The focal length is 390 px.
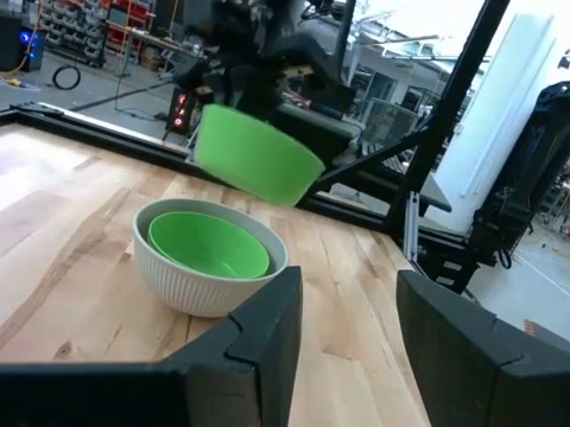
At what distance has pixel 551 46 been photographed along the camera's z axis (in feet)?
9.478

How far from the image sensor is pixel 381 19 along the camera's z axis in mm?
4005

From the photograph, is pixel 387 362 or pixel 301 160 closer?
pixel 301 160

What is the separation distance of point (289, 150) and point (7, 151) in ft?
1.627

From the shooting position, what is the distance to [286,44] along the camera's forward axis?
354 millimetres

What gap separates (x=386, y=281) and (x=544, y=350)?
0.569 m

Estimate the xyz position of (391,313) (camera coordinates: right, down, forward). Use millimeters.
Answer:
(147, 139, 519)

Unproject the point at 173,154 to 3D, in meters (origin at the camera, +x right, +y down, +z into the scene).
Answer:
(-0.210, -0.112, 0.752)

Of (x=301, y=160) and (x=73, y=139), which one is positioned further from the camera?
(x=73, y=139)

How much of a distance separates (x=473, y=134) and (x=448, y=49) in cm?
114.1

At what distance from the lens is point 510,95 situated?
10.065 ft

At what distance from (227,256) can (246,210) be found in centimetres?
24.8

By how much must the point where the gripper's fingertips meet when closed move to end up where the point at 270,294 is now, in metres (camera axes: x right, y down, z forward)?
(-0.022, -0.002, -0.022)

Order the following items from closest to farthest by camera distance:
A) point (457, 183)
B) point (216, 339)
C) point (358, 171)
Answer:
point (216, 339) → point (358, 171) → point (457, 183)

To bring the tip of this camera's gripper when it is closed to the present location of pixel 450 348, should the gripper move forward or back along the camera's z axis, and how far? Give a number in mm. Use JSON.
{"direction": "back", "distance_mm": 38}

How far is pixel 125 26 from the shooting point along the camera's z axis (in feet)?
12.914

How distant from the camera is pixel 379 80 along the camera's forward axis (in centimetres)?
415.1

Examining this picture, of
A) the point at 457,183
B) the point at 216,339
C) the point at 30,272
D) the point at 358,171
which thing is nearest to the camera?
the point at 216,339

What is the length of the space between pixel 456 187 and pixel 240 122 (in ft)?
11.529

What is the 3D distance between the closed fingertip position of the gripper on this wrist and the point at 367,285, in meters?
0.488

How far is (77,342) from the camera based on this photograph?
312mm

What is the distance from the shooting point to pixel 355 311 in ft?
1.624

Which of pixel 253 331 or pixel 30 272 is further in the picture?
pixel 30 272

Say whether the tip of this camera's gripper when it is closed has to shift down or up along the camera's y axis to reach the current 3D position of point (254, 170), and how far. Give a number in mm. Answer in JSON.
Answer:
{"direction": "up", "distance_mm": 51}

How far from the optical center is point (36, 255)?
0.389 m

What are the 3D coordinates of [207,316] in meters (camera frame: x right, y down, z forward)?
(-0.070, 0.093, 0.354)

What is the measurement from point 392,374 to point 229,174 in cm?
27.5
